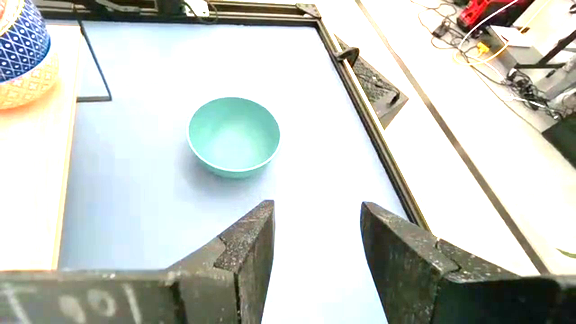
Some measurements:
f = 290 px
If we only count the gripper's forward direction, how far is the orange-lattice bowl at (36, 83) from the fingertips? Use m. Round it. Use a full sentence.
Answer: Along where the gripper points, the separation between its tips and the orange-lattice bowl at (36, 83) is 0.21 metres.
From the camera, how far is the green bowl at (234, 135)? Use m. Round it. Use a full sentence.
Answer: Measured from the camera, the green bowl at (234, 135) is 0.53 metres away.
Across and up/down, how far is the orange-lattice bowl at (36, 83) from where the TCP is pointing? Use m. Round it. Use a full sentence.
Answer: You point straight at the orange-lattice bowl at (36, 83) after moving 0.27 metres to the left and 0.03 metres up.
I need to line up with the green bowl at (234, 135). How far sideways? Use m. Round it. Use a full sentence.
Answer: The side-to-side move that centers the gripper on the green bowl at (234, 135) is 0.12 metres to the left.
